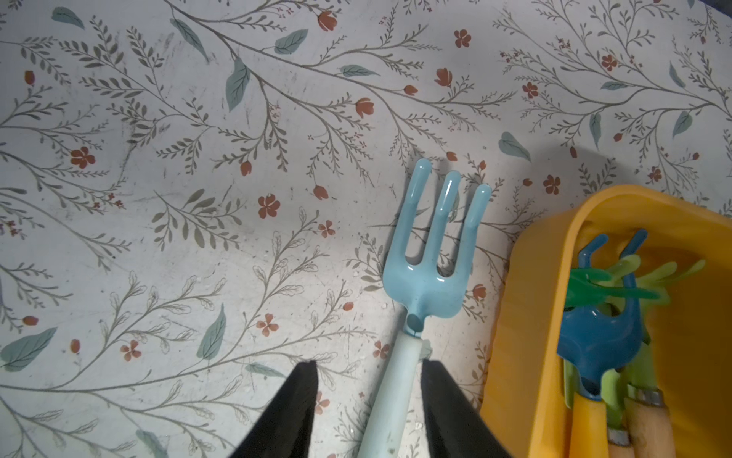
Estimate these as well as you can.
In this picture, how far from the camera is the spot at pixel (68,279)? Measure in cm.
Around 16.8 cm
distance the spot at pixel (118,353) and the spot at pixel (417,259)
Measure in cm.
Around 21.1 cm
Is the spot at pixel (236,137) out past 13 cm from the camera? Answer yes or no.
Yes
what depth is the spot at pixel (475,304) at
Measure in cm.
Around 20.2 cm
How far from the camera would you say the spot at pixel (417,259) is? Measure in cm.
Around 20.0 cm
